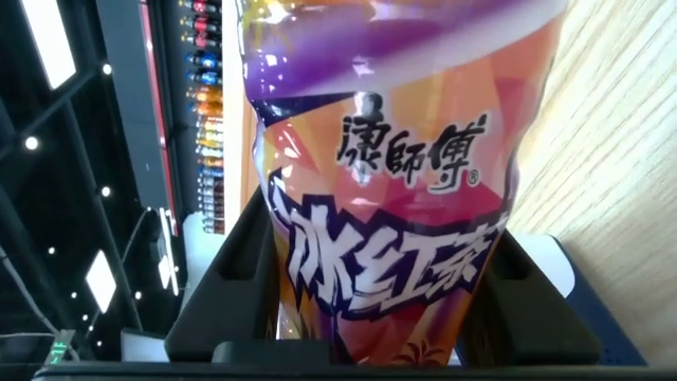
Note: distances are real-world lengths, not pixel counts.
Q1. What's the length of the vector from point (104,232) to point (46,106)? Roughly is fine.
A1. Roughly 1.4 m.

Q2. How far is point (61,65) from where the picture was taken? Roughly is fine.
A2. 3.1 m, roughly.

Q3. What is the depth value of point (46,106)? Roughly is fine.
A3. It's about 2.9 m away.

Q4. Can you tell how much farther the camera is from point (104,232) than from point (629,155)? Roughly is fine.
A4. Close to 3.6 m.

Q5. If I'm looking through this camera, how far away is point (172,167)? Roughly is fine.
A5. About 2.1 m.

